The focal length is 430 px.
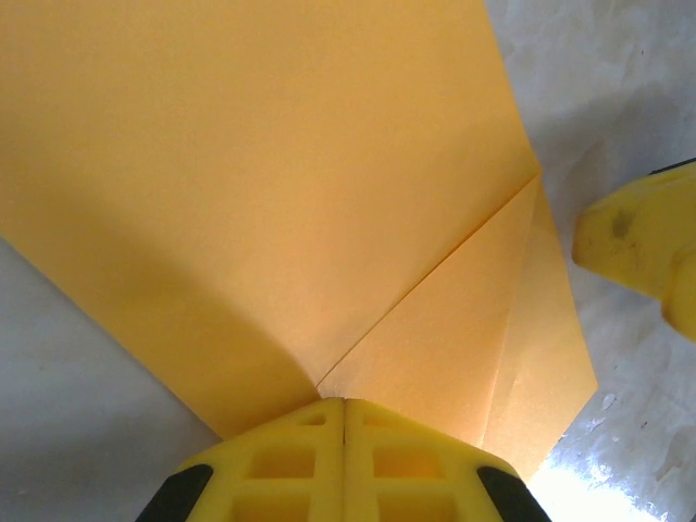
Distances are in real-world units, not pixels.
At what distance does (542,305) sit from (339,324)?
0.234 ft

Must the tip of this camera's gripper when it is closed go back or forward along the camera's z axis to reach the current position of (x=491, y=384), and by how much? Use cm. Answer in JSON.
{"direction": "forward", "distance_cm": 2.7}

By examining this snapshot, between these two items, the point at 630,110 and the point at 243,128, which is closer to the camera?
the point at 243,128

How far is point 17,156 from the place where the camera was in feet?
0.186

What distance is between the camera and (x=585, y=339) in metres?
0.146

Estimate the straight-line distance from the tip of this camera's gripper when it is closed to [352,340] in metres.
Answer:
0.018

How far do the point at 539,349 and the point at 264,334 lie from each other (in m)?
0.092

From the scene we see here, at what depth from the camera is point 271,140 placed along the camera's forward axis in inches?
2.92

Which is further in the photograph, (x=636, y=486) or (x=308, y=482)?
(x=636, y=486)

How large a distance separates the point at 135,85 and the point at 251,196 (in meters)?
0.024

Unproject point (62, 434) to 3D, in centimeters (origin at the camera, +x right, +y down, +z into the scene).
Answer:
(-4.4, 2.7, 6.6)

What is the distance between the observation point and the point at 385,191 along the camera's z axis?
3.51 inches

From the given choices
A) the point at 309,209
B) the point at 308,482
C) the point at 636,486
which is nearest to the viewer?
the point at 308,482

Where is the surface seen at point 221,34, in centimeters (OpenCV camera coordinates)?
(-1.9, -3.6, 6.6)

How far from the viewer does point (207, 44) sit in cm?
6.6

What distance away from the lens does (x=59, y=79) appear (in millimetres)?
57

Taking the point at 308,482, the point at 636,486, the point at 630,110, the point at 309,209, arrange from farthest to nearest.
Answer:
the point at 636,486 → the point at 630,110 → the point at 309,209 → the point at 308,482

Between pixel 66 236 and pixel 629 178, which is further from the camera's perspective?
pixel 629 178

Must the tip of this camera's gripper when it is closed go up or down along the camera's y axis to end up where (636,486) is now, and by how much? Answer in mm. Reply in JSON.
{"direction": "down", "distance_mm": 71}

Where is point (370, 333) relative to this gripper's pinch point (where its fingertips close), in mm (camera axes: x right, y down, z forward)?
(6, -19, 1)

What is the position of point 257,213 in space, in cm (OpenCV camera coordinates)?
(-1.5, -0.9, 7.6)

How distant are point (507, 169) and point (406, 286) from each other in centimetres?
4.1

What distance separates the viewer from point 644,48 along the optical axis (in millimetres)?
129

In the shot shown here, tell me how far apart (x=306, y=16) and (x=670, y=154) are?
0.146m

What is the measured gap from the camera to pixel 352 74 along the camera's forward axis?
80 millimetres

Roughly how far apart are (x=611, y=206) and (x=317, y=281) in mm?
85

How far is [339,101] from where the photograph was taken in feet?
0.261
